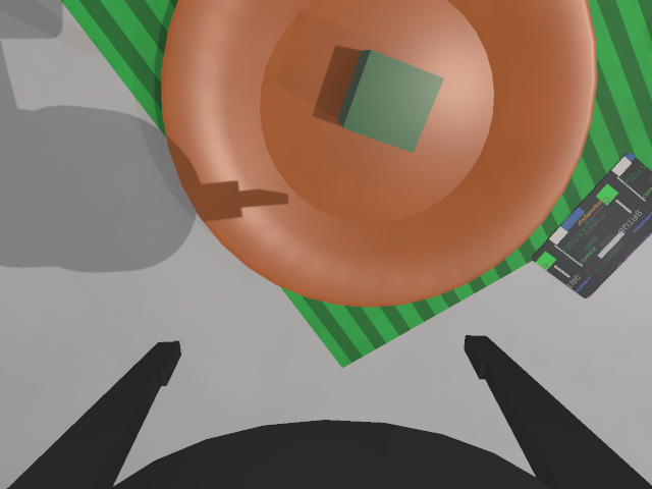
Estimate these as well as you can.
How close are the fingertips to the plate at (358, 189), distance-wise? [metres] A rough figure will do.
around 0.16 meters
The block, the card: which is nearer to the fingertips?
the block
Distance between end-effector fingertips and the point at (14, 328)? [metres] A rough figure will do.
around 0.27 meters
